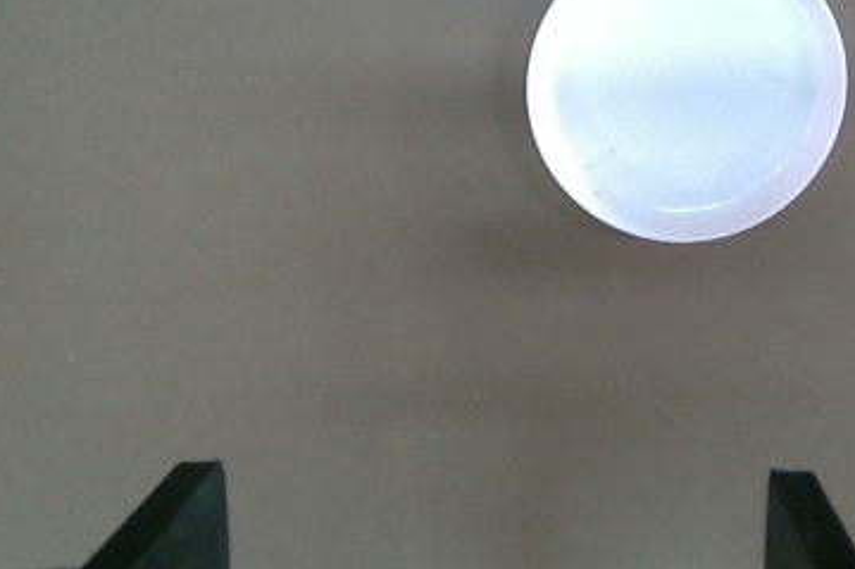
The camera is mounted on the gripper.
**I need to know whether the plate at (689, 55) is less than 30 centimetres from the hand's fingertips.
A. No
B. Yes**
A

